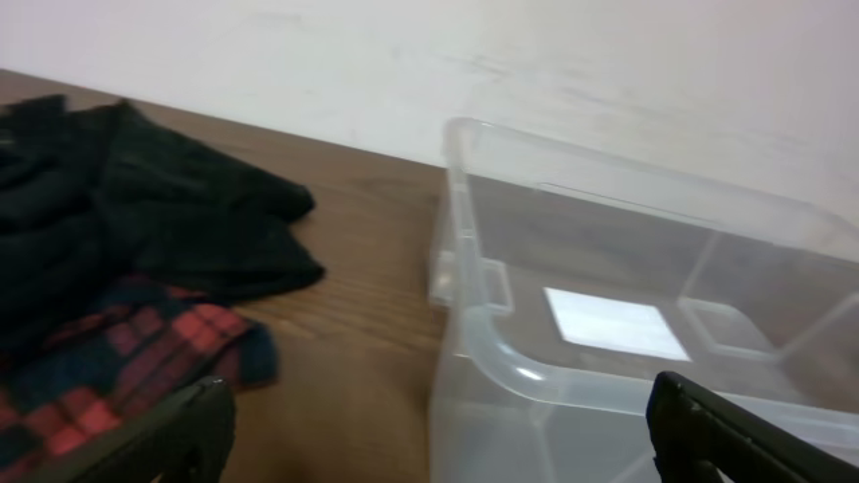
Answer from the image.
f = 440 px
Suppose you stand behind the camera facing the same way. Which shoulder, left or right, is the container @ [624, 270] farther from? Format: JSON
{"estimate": "left"}
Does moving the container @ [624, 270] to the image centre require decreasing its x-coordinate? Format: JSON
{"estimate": "yes"}
